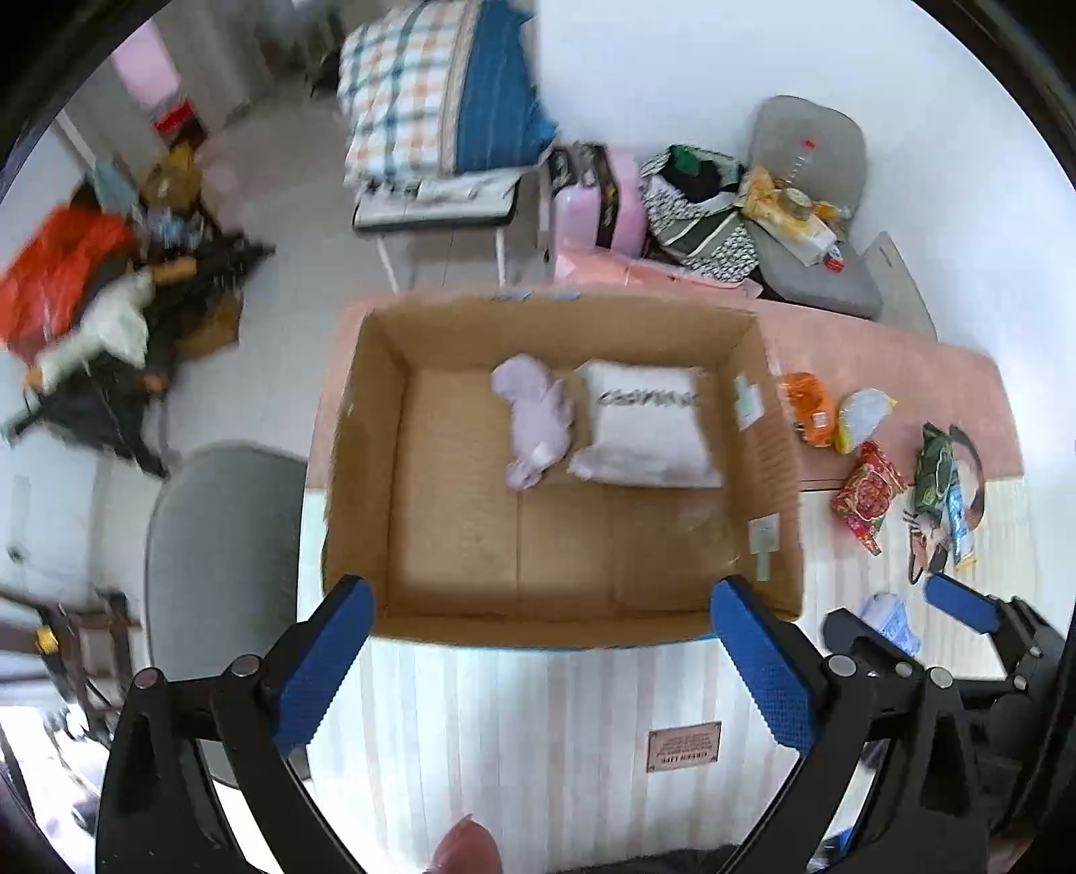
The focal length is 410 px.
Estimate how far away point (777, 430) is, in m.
0.289
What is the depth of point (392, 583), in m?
0.344
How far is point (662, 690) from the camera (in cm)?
32.4
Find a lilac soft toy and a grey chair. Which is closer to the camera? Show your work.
Lilac soft toy: at (535, 421), depth ~ 34.9 cm
Grey chair: at (216, 538), depth ~ 29.8 cm
Depths: 29.8 < 34.9
Answer: grey chair
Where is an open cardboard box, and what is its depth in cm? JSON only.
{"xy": [377, 471], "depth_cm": 33.6}
